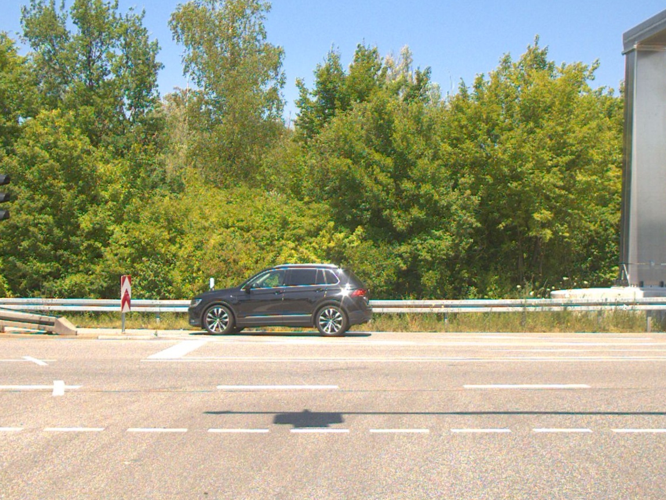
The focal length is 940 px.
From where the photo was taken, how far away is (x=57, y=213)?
94.2 ft

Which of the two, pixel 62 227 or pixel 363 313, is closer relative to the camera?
pixel 363 313

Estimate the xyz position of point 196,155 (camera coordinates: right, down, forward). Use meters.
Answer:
(-5.91, -3.87, 40.23)

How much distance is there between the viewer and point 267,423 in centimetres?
842

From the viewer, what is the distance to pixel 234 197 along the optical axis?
34.0m

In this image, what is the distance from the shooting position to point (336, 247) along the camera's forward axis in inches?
1058

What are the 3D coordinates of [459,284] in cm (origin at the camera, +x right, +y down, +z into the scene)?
(377, 96, 2806)

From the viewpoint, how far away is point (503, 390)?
1067cm

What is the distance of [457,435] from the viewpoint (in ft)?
25.7

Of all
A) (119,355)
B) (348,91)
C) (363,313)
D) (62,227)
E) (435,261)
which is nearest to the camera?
(119,355)

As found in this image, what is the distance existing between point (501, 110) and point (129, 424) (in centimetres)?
2092

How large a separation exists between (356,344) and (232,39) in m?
22.6

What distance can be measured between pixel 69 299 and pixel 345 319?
10874mm

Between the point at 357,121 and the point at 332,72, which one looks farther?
the point at 332,72

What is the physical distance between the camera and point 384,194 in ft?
86.6

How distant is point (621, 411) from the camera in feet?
29.7

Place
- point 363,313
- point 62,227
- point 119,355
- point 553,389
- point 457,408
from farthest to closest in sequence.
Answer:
point 62,227, point 363,313, point 119,355, point 553,389, point 457,408

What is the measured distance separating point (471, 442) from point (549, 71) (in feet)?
77.8

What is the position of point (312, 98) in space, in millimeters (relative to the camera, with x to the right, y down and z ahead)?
(-716, -5072, 32750)

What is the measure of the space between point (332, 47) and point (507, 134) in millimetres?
8151

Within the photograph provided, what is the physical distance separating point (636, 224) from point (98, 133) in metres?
19.9

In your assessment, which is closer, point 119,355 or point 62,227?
point 119,355

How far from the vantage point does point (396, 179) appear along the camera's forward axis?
27.8m
